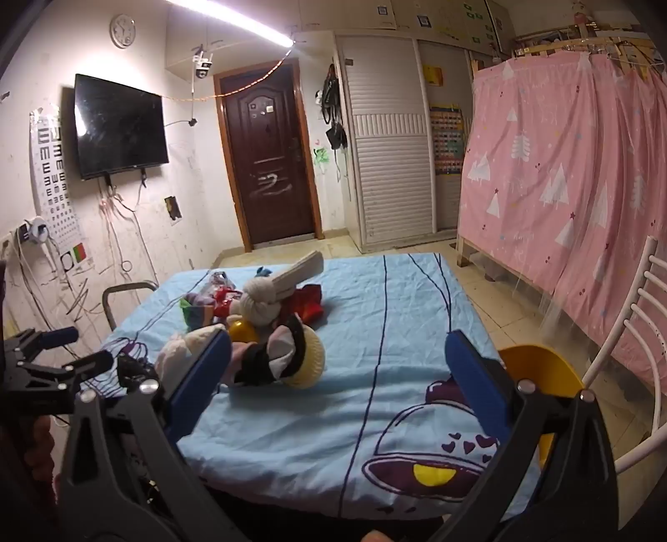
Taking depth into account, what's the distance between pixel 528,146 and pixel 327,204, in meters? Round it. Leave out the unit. 2.06
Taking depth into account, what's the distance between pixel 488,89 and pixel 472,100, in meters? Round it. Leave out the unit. 0.89
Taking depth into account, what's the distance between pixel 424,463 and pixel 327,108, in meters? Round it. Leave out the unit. 2.30
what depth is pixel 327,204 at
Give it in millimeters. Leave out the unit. 2732
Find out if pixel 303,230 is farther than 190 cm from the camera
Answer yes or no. Yes
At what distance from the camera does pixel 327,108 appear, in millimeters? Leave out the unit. 1903
